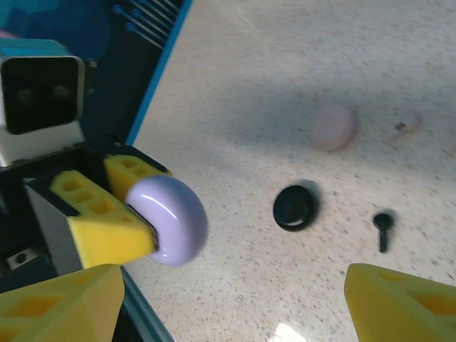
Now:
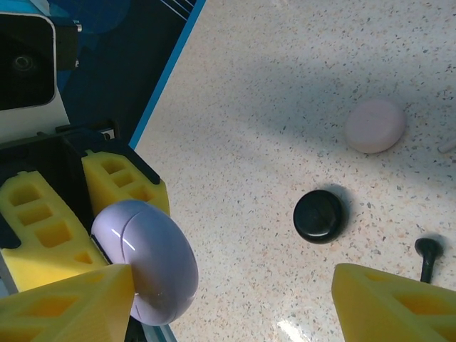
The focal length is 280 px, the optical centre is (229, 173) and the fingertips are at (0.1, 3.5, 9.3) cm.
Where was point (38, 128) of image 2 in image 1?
[61, 145]
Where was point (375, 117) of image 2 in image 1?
[331, 119]
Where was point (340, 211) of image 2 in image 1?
[311, 201]
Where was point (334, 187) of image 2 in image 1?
[305, 182]
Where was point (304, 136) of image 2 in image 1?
[276, 142]
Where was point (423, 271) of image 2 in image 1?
[380, 241]
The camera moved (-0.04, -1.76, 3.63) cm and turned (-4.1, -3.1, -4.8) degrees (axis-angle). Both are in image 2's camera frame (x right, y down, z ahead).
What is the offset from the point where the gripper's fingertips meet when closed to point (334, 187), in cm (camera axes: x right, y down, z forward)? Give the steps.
Match in image 1: (305, 182)
Lens distortion: small
Without the rotation = (305, 182) rotated by (4.1, 3.1, 4.8) degrees = (321, 169)
Disparity in y = 169 - 187 = -18 px
Pixels from centre = 169 - 173 = -4 px
Depth = (focal length · move down - pixels from centre · move ahead) / disparity = (280 · (-1.76) - (-4) · 3.63) / (-18) = (-492.8 - (-14.52)) / (-18) = -478.28 / (-18) = 26.6 cm
Right of the camera = (x - centre x) · depth / focal length = (334 - 229) · 26.6 / 280 = 10.0 cm
Down from the camera = (y - centre y) · depth / focal length = (187 - 173) · 26.6 / 280 = 1.3 cm
From the fingertips = (right, down, depth) - fingertips = (10.0, 1.3, 26.6) - (0.1, 3.5, 9.3) = (9.9, -2.2, 17.3) cm
Between the fingers? no
